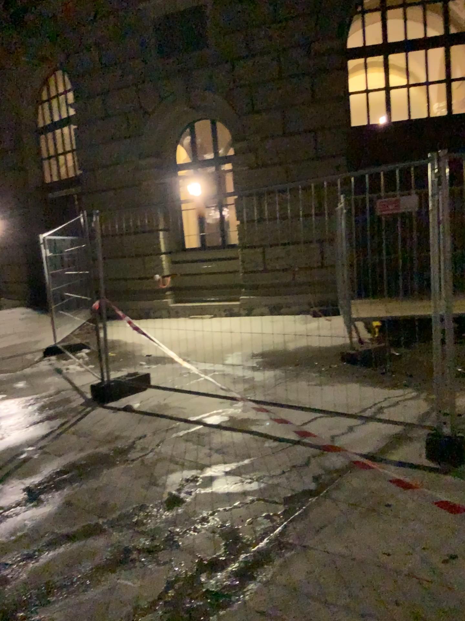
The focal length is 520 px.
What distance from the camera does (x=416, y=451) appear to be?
327 centimetres

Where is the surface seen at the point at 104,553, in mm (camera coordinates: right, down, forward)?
(-634, 1240, 2570)

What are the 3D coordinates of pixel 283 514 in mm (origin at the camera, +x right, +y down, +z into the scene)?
(282, 1144, 2807)

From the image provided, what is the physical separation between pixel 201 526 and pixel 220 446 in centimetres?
110

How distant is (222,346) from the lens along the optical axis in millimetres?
4535

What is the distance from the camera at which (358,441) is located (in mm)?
3621

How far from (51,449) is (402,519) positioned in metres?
2.67

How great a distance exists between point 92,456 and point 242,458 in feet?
3.73

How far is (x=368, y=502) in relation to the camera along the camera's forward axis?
284 centimetres

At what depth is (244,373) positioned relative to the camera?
4.42 meters

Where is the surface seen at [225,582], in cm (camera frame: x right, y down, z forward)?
(-3, 123, 229)

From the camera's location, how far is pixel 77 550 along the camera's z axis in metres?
2.61

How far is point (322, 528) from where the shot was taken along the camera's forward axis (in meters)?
2.63

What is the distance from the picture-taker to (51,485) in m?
3.38

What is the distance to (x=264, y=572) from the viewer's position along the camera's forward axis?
234 cm

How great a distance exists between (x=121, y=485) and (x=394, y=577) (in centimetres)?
178
